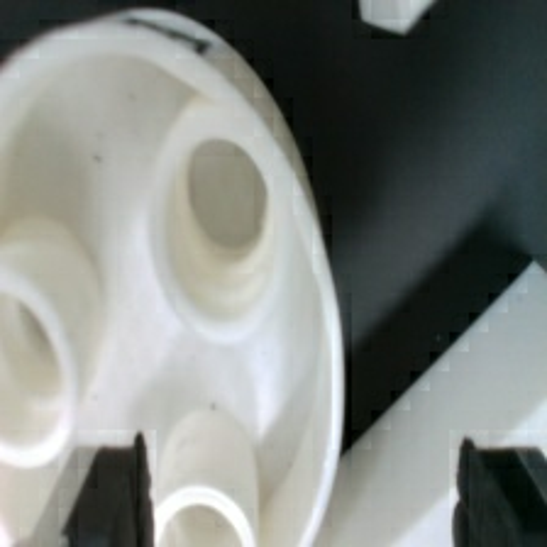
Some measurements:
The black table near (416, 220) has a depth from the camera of 12.0cm.
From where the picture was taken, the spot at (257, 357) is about 12.1cm away.
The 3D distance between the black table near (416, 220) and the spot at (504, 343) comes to 3.3cm.
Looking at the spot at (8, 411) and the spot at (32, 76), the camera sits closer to the spot at (32, 76).
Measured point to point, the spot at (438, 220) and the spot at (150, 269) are 8.8cm apart.
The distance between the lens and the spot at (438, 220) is 12.0cm.
